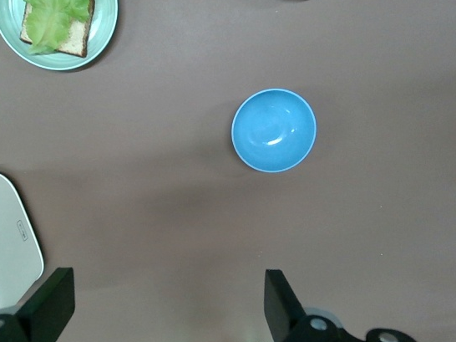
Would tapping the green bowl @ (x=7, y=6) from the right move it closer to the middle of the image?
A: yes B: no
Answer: B
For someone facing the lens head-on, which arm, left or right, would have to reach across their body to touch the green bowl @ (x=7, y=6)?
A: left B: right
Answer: A
